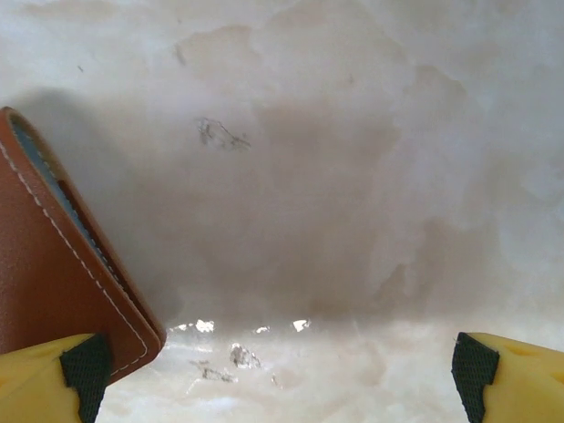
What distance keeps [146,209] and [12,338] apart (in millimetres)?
46

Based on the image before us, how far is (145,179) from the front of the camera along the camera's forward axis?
10.2cm

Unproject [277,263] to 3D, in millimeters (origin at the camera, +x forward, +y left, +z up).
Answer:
(113, 1, -16)

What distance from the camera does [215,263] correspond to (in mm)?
109

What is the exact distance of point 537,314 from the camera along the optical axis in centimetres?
13.3

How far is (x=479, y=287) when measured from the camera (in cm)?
12.7

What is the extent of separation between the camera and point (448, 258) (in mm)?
123

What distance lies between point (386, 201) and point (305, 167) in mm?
29

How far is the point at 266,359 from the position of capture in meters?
0.117

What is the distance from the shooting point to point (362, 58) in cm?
10.7

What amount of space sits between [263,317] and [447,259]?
0.216 feet

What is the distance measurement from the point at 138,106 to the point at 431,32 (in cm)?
9.0

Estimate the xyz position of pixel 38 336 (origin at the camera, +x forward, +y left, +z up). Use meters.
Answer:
(0.089, 0.062, -0.032)

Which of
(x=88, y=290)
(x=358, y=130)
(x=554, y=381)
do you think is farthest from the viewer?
(x=358, y=130)

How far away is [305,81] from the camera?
105 mm

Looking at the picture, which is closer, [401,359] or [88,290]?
[88,290]

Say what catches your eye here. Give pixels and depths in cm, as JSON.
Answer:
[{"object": "card holder", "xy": [42, 265], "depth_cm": 8.4}]
